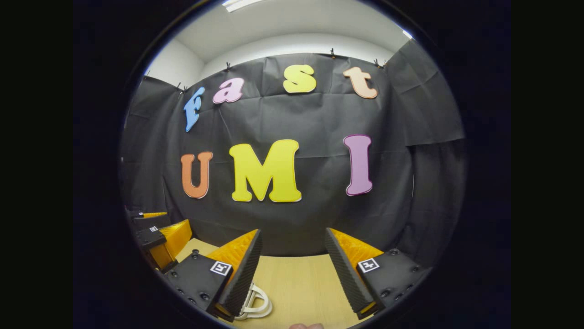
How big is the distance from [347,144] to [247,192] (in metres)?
0.568

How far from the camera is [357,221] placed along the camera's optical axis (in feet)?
2.315

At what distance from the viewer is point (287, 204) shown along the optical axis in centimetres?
72.0

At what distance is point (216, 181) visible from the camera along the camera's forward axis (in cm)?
77.3

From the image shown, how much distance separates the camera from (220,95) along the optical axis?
713 mm

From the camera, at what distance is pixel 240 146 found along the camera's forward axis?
729mm

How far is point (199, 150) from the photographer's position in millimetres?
778

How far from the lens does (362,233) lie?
710 millimetres

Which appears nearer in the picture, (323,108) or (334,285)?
(334,285)

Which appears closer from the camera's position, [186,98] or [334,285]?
[334,285]

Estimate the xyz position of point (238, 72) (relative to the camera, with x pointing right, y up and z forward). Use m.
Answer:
(-0.336, 0.785, 0.702)

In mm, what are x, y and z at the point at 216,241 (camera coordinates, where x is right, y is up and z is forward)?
(-481, -470, 816)

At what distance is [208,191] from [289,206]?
0.485m

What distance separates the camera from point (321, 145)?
68.3 cm

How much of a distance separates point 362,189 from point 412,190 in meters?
0.403

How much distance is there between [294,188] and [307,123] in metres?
0.363

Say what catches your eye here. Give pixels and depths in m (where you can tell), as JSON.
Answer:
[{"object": "worktop", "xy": [301, 283], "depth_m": 0.514}, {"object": "handle", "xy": [255, 301]}]
